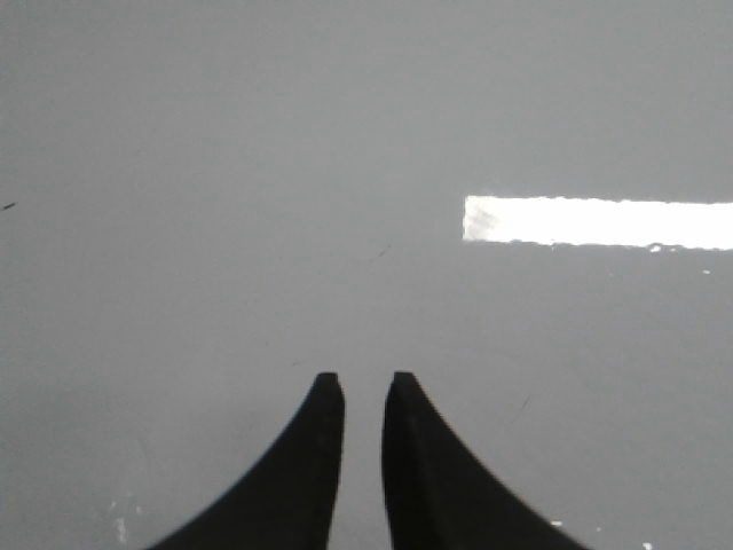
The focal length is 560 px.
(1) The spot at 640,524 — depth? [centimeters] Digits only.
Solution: 25.1
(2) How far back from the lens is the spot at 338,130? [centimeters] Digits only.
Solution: 34.2
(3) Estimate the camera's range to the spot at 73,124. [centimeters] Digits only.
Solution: 35.4
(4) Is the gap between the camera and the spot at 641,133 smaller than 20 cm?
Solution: no
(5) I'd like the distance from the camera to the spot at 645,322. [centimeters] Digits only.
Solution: 28.6
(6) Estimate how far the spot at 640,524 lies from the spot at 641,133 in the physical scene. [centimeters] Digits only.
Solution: 20.7
